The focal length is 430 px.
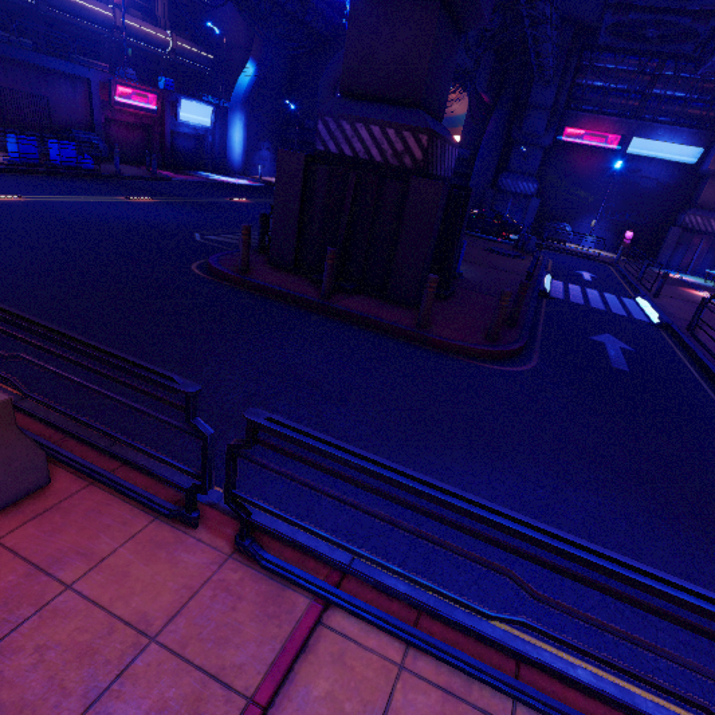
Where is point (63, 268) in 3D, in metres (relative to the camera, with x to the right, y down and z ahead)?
(-5.82, -1.73, 8.84)

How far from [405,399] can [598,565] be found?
429 centimetres

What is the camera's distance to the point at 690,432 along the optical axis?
6.84 m

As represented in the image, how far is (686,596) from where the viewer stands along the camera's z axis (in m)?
1.91

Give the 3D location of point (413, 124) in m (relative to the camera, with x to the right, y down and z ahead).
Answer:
(1.22, -4.94, 9.30)

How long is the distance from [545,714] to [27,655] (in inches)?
118

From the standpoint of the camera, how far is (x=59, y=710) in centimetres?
218

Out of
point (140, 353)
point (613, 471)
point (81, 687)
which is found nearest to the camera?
point (81, 687)

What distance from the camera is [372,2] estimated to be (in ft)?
30.5

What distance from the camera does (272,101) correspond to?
37946 millimetres

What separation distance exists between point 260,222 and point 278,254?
60.8 inches

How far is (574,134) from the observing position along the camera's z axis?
1261 inches

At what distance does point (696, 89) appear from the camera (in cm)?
2750

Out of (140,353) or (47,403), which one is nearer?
(47,403)

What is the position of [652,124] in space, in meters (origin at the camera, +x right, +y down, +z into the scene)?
(20.42, -16.05, 29.56)

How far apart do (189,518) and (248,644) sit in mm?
1049

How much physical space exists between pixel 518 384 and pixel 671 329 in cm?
905

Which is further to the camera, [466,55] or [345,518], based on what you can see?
[466,55]

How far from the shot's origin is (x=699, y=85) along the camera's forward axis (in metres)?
27.4

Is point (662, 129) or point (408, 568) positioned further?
point (662, 129)

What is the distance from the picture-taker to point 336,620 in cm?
283

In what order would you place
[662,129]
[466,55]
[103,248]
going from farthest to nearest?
[662,129]
[466,55]
[103,248]

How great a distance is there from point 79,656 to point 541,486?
14.6 feet
